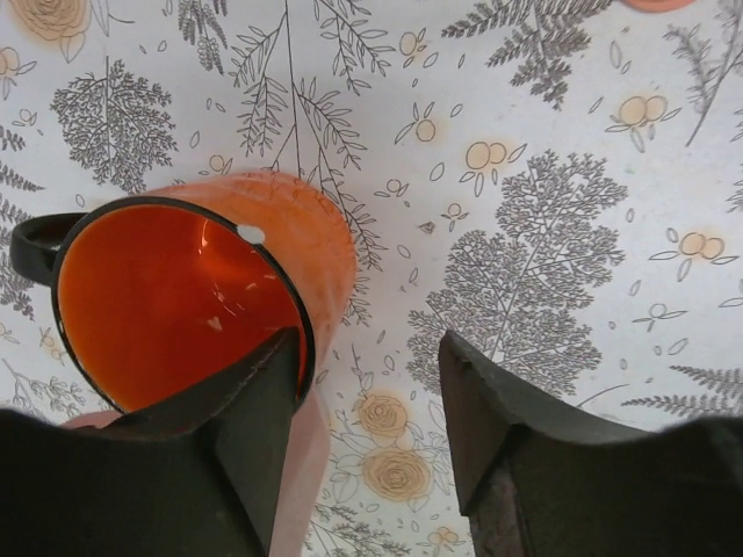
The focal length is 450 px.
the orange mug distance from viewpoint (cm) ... 19.7
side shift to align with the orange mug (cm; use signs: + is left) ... +8.7
